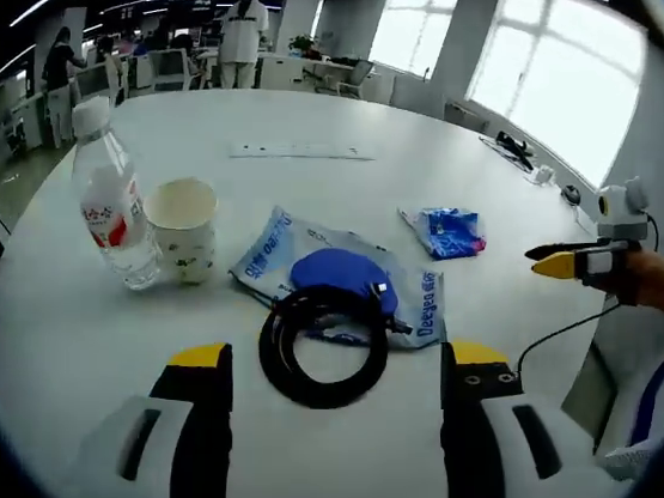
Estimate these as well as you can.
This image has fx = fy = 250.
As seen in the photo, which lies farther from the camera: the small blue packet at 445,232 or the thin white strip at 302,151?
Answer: The thin white strip
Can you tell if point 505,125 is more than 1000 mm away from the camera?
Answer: Yes
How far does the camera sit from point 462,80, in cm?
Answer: About 218.5 cm
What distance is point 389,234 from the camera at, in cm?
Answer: About 34.1 cm
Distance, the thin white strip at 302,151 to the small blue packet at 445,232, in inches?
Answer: About 12.0 in
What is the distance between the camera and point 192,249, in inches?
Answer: About 7.2 in
